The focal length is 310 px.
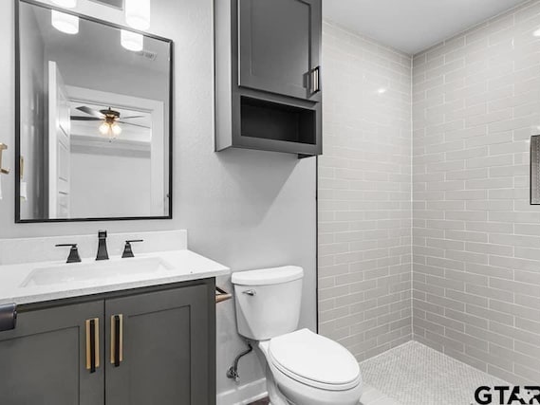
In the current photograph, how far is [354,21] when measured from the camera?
7.33ft

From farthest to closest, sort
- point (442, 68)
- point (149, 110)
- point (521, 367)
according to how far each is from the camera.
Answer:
point (442, 68) → point (521, 367) → point (149, 110)

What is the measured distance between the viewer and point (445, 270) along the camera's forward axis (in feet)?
8.05

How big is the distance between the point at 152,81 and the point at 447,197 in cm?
224

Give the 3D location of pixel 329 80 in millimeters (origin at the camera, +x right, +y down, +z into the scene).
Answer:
(428, -877, 2238)

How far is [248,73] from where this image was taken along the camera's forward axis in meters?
1.60

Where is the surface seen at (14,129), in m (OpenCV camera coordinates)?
(-1.10, -0.32, 1.35)

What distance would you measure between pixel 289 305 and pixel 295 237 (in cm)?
47

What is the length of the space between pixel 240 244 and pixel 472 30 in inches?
89.9

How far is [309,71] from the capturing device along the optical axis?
1775 millimetres

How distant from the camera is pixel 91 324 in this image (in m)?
1.02

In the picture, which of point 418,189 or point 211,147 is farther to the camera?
point 418,189

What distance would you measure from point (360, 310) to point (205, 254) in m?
1.34

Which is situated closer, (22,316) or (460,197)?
(22,316)

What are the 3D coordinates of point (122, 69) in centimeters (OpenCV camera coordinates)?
(-75, -68, 159)

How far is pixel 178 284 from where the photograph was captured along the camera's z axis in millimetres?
1178

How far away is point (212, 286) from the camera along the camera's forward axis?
4.09ft

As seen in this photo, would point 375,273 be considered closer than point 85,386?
No

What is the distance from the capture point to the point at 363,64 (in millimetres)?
2413

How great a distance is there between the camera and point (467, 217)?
7.60 ft

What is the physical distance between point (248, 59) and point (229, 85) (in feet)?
0.54

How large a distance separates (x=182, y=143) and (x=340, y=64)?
1.34m

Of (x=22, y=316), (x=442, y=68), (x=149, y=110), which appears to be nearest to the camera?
(x=22, y=316)
